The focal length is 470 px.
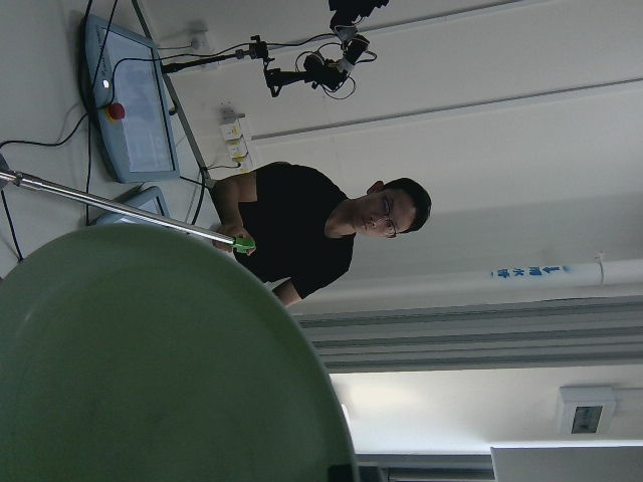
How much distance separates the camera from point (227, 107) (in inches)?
95.20

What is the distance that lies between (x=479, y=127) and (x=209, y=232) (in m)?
1.673

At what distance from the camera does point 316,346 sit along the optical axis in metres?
0.470

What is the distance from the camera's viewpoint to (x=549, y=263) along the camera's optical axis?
255.7 cm

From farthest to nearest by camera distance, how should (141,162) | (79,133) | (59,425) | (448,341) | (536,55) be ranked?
(536,55) > (141,162) > (79,133) > (448,341) > (59,425)

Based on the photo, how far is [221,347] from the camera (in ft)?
0.691

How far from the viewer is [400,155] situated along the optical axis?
2429 millimetres

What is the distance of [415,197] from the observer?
1532mm

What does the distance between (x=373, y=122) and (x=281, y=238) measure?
103.4 cm

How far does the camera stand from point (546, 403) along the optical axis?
2423mm

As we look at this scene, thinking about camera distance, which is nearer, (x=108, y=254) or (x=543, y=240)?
(x=108, y=254)

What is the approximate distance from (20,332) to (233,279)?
0.318ft

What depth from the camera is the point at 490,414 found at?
254.1 centimetres

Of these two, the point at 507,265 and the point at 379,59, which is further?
the point at 507,265

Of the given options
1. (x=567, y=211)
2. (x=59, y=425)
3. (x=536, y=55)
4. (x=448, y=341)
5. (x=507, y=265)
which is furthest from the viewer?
(x=507, y=265)

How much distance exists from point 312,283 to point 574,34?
156.3cm

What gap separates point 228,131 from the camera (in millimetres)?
2448

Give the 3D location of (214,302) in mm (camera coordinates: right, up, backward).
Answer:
(-48, -27, -210)

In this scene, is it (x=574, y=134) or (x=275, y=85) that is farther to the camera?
(x=574, y=134)

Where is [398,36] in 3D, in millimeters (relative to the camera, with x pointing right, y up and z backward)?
(346, 940, -2119)

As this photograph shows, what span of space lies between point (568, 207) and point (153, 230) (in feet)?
8.421

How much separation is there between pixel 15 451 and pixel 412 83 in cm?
227.1

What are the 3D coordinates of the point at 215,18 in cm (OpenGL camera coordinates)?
(-49.8, 105.4, -218.3)
